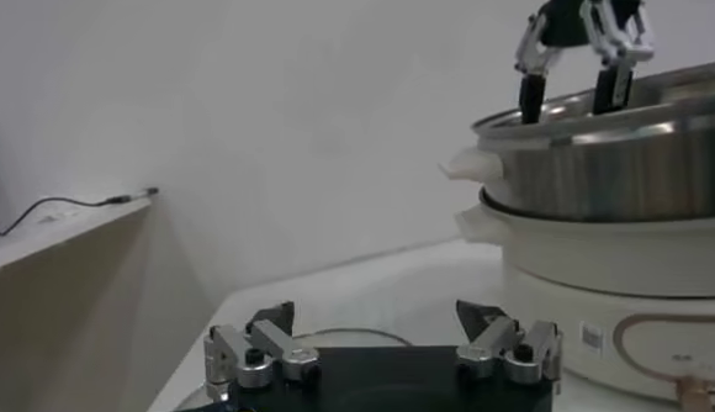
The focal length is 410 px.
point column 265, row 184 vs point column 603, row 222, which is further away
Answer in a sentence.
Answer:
Depth comparison of point column 265, row 184 and point column 603, row 222: the farther is point column 265, row 184.
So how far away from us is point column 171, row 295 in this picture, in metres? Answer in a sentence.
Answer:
The range from the camera to point column 171, row 295 is 0.772 m.
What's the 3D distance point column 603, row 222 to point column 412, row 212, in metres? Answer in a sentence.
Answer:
The vector from point column 603, row 222 to point column 412, row 212 has a length of 0.470 m.
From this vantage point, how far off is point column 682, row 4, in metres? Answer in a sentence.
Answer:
Along the camera's viewing axis, point column 682, row 4 is 0.660 m out.
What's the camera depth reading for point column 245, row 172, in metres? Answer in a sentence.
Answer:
The distance from the camera to point column 245, row 172 is 0.720 m.
